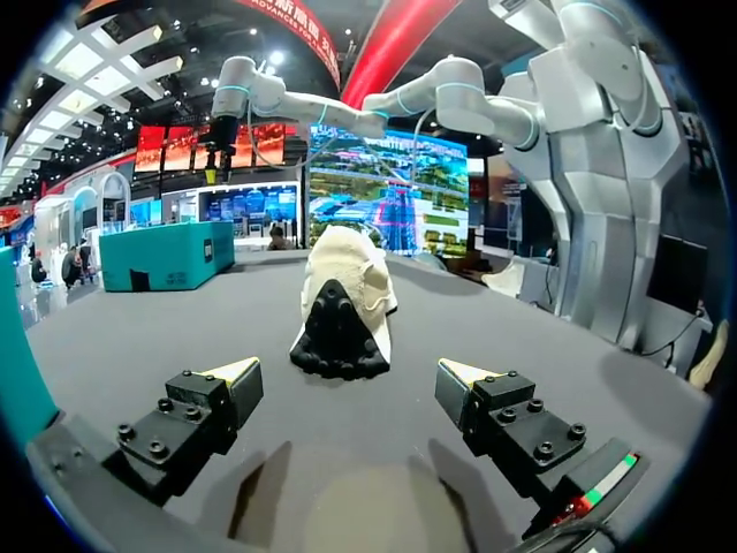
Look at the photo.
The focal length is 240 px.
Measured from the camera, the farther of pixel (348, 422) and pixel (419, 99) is pixel (419, 99).
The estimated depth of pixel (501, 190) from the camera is 4.13 m.
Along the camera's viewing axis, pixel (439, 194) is 2.67 m out.
